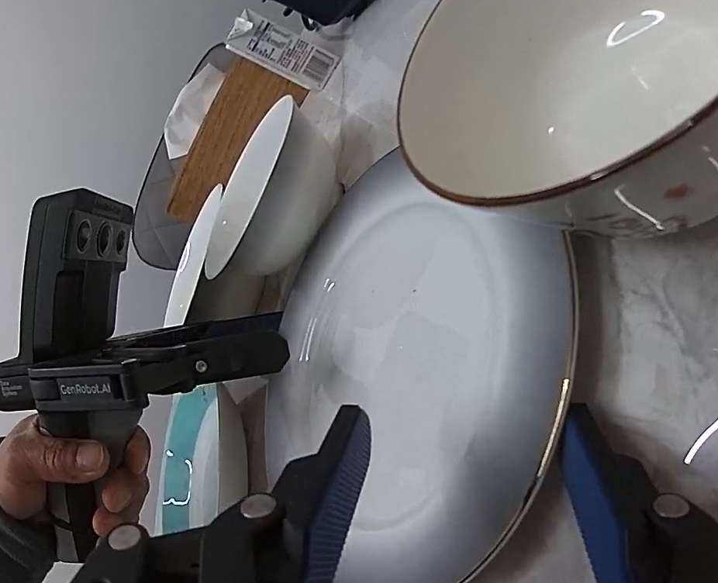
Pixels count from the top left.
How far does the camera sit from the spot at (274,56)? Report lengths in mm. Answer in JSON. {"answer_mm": 415}
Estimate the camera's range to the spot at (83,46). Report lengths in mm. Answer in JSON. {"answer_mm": 939}
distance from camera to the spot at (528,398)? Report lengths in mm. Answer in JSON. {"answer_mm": 117}
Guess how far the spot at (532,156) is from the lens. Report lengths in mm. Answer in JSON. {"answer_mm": 128}
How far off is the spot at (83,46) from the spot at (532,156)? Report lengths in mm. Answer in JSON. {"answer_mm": 1253}
